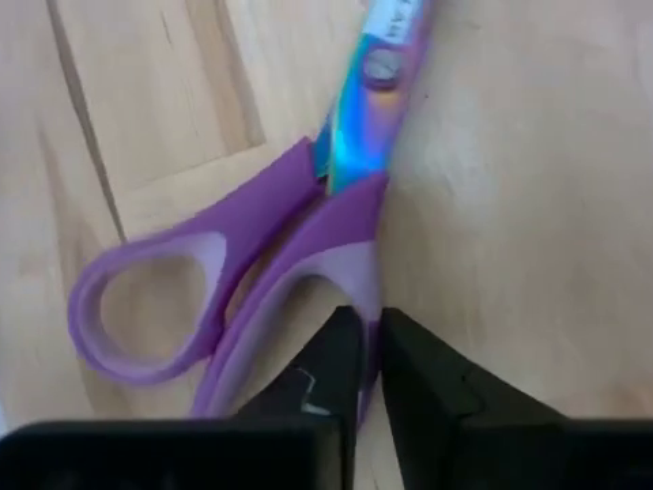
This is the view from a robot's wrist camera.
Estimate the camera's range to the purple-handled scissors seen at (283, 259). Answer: It's 102 millimetres away.
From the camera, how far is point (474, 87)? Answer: The depth is 101 millimetres.
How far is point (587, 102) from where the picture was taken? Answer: Estimated at 98 millimetres.
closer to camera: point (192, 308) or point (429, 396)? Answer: Point (429, 396) is in front.
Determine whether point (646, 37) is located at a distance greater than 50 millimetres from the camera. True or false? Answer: true
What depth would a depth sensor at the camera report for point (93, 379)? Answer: The depth is 115 millimetres.
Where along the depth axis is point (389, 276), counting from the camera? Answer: About 105 millimetres from the camera.
